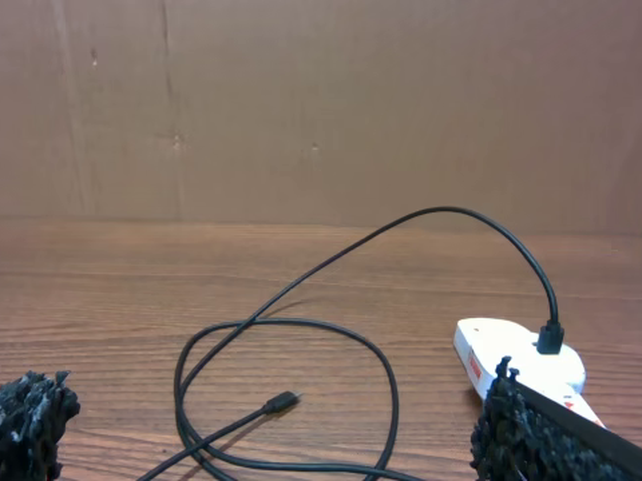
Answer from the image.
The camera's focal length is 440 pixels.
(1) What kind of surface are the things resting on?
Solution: They are resting on a brown surface with a wood-grain look.
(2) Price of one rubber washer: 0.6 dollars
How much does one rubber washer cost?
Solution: One rubber washer costs 0.6 dollars.
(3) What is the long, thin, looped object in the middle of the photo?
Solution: It is a black cable with a connector on its end.
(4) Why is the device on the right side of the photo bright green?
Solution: It isn't green; it's white.
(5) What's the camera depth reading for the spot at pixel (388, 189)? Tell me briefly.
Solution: 61.8 centimetres, roughly.
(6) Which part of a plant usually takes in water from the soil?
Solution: The roots.
